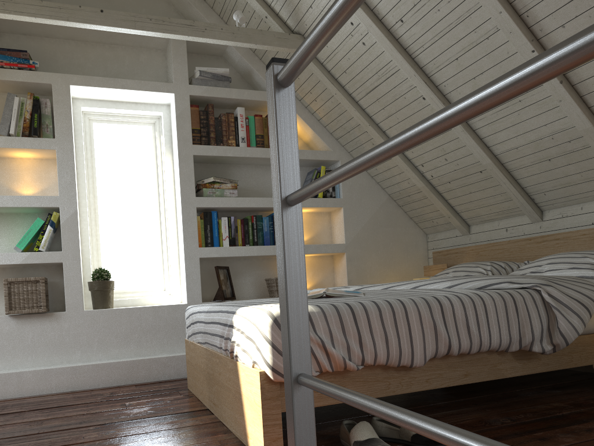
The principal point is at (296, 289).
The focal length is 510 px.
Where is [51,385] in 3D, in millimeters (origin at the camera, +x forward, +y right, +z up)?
(2851, -1370, -539)

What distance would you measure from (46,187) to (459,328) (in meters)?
2.63

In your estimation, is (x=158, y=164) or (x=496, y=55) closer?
(x=496, y=55)

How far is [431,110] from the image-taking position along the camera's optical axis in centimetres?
277

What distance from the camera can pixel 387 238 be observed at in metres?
3.74

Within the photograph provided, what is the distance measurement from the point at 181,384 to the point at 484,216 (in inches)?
83.4

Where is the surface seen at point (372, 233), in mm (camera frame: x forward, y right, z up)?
(3696, 544, 407)

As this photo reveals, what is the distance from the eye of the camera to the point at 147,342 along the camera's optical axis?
10.2 ft

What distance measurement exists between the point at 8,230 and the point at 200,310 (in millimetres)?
1511

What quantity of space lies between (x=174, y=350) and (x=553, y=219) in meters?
2.32

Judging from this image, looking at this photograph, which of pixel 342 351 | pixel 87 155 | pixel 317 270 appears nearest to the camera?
pixel 342 351

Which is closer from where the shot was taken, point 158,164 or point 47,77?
point 47,77

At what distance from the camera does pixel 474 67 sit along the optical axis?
237 centimetres

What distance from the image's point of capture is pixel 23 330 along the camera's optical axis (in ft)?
9.43

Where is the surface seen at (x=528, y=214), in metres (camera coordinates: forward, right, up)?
(2.88, 1.31, 0.42)

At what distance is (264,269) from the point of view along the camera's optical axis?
361 centimetres

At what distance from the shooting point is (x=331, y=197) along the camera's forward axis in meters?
3.62

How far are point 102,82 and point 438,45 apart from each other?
6.39 ft

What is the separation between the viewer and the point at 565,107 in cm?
218

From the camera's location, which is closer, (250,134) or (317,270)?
(250,134)

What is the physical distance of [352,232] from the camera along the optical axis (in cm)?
364

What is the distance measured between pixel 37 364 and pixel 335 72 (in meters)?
2.41

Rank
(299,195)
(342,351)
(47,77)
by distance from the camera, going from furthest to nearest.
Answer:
(47,77), (342,351), (299,195)
